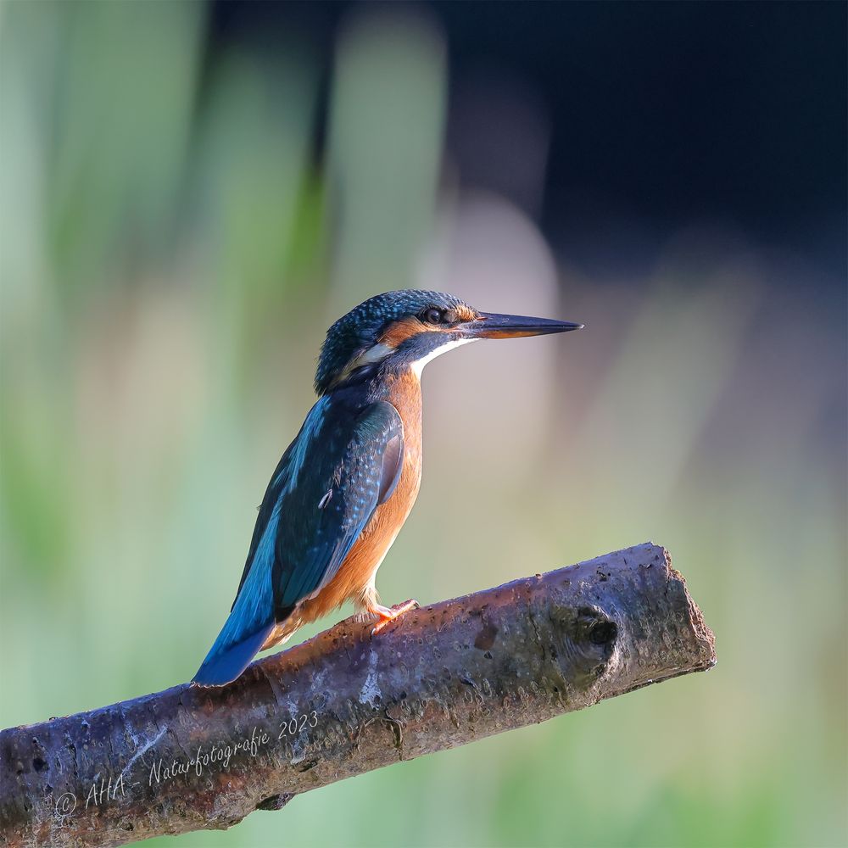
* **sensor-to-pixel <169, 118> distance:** 58.9 cm
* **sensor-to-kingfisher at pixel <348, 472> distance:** 41.3 cm
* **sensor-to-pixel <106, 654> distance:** 51.1 cm
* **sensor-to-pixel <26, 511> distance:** 52.0 cm
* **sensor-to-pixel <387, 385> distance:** 44.8 cm
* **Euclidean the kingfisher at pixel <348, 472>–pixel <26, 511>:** 16.3 cm
